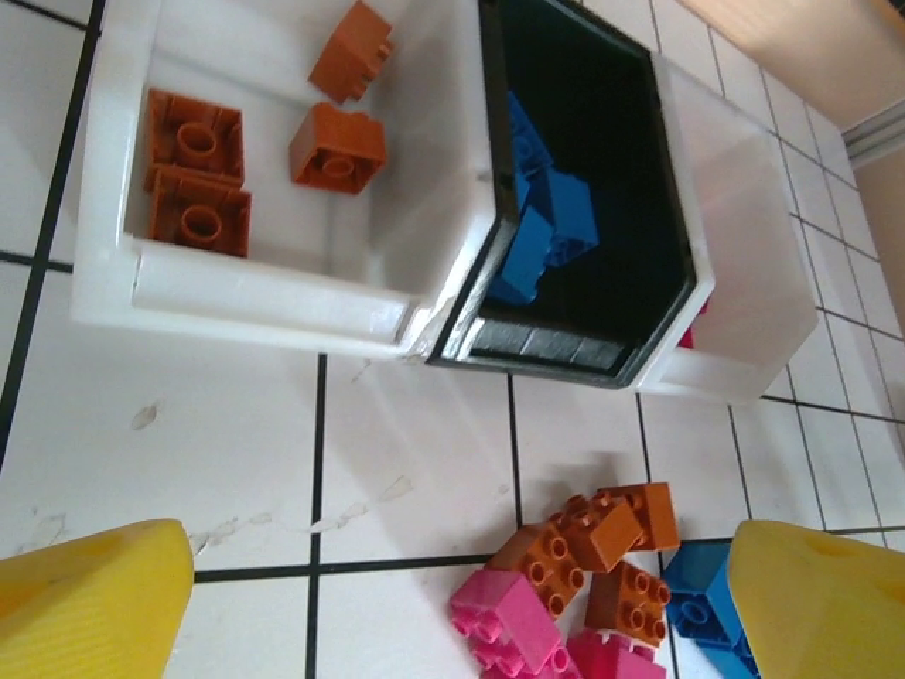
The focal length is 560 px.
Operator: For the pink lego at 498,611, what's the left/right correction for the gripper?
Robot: 1.6 centimeters to the right
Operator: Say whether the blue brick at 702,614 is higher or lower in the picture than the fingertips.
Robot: lower
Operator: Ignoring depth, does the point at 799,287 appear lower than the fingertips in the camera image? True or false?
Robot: false
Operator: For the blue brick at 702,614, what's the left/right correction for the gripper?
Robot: 12.8 centimeters to the right
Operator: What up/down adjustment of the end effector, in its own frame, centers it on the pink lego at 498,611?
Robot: 11.0 centimeters down
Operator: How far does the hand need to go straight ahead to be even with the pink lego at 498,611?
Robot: ~7.2 centimeters
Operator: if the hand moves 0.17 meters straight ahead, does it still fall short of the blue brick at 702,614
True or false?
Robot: false
